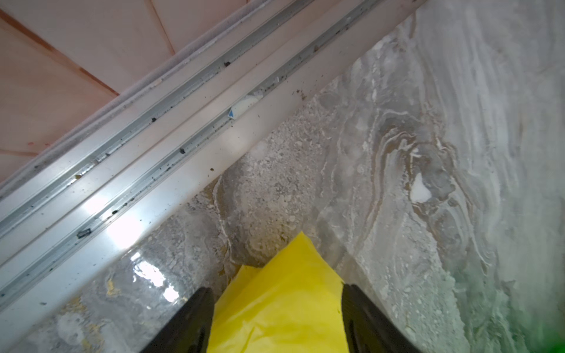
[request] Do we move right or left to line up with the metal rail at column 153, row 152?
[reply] Left.
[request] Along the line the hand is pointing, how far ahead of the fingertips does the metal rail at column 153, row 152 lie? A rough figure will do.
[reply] 6 centimetres.
